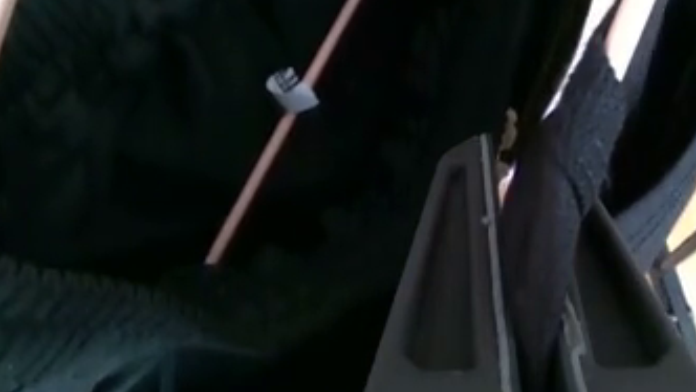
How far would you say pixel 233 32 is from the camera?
21.0cm

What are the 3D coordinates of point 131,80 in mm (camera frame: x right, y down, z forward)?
(-55, -30, 188)

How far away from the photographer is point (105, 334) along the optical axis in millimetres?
141

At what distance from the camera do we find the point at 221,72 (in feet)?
0.70

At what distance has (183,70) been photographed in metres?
0.20

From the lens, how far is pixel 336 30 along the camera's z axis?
9.54 inches

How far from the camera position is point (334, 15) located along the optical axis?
241mm

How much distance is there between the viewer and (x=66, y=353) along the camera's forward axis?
0.14 metres

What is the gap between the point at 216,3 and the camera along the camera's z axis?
0.20m

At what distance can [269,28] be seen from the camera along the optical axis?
22.2 centimetres

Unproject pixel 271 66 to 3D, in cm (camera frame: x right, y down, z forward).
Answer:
(-2.4, -4.3, 22.9)
